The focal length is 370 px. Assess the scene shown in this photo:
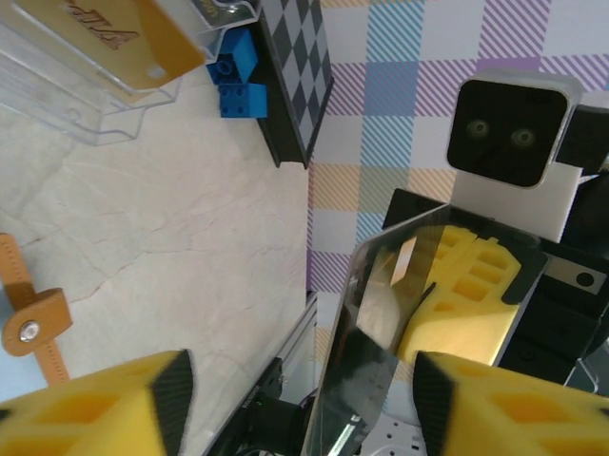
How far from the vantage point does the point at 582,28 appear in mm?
530

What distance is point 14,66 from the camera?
0.180 m

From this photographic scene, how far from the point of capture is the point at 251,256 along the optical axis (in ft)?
1.511

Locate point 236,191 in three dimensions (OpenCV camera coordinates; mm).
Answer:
(-68, -41, 408)

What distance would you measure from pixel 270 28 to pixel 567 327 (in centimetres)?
33.4

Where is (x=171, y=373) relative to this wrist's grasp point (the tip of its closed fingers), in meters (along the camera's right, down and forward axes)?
(-0.028, -0.004, -0.013)

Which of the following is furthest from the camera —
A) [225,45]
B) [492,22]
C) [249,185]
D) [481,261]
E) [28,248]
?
[492,22]

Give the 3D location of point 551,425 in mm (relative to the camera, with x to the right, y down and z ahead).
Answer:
(40, 31, 58)

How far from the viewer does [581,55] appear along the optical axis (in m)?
0.538

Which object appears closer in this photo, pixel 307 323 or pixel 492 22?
pixel 492 22

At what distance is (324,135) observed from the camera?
69.0 centimetres

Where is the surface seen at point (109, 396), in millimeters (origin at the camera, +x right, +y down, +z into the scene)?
(-35, 31, 68)

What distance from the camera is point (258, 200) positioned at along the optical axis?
46.2 centimetres

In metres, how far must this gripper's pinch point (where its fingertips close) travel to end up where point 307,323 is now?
0.658

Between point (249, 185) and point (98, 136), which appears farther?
point (249, 185)

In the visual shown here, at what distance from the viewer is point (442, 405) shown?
0.248 ft

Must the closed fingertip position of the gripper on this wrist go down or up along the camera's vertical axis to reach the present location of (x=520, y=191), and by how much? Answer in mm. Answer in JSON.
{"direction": "up", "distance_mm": 52}

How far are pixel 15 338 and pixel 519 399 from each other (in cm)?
19.3

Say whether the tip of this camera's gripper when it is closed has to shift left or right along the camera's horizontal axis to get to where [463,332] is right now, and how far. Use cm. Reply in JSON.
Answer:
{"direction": "right", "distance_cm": 5.0}

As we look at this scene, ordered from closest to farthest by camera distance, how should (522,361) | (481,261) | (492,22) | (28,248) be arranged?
(481,261)
(522,361)
(28,248)
(492,22)

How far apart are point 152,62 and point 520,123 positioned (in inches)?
7.05

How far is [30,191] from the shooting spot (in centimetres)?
19.5

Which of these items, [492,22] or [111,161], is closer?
[111,161]

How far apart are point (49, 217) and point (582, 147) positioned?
258 millimetres

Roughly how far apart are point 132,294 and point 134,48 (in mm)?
170

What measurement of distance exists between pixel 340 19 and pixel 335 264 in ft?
1.461

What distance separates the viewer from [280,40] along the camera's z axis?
37.5 centimetres
